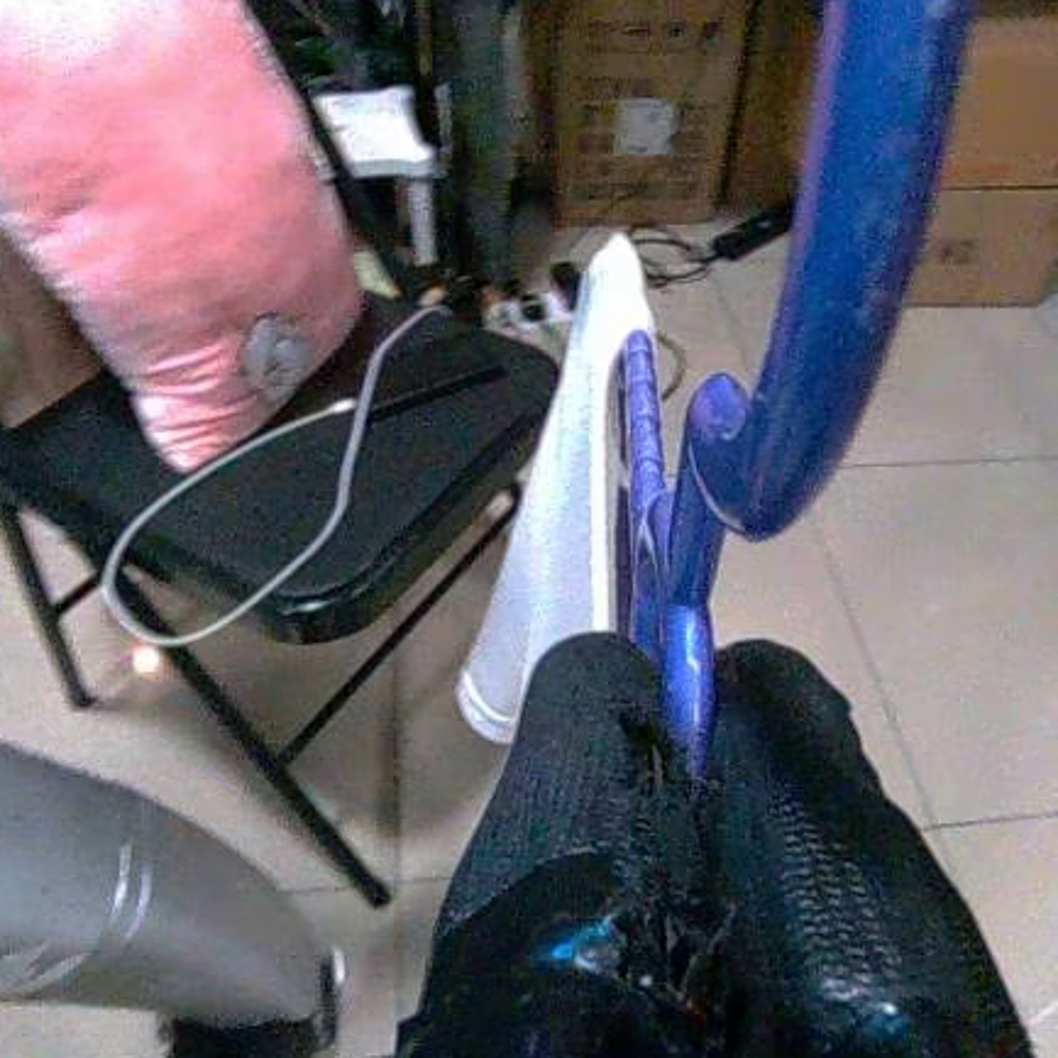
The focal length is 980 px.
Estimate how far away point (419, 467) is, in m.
0.864
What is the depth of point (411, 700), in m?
1.166
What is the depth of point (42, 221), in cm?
69.0
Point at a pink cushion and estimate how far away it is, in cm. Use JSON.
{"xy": [125, 130], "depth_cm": 68.8}
